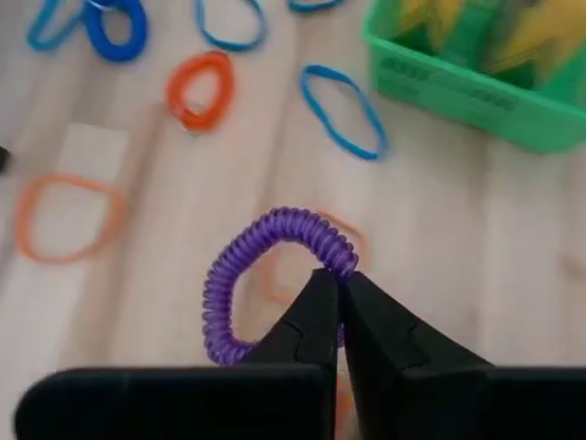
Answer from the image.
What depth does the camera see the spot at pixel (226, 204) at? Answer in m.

It's 0.244 metres away.

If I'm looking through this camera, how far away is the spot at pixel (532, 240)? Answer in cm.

Maybe 23.4 centimetres.

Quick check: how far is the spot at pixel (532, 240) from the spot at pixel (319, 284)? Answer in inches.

Around 7.7 inches, point to point.

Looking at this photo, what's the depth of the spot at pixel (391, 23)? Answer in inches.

I'd estimate 8.5 inches.

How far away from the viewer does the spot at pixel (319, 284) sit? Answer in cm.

9.5 centimetres, roughly.

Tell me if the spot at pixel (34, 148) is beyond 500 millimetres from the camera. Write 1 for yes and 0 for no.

0

